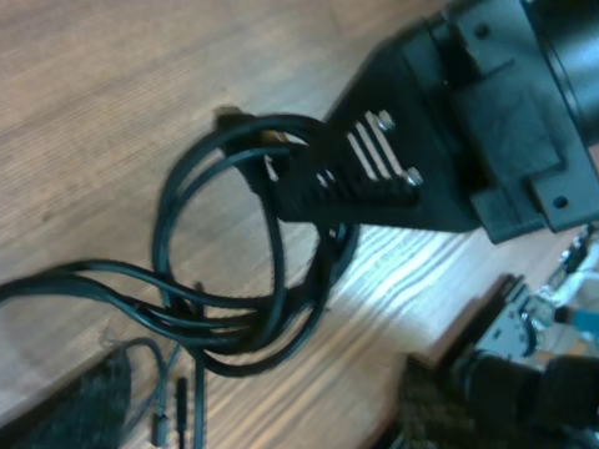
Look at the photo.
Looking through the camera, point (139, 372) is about 28.9 cm away.
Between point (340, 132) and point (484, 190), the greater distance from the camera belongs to point (340, 132).
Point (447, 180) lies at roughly 12.8 cm from the camera.
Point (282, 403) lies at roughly 35.5 cm from the camera.
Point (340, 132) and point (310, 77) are 24.6 cm apart.
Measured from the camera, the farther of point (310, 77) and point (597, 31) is point (310, 77).
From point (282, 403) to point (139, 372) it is 13.1 cm.
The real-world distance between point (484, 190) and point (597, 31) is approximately 4.6 cm.
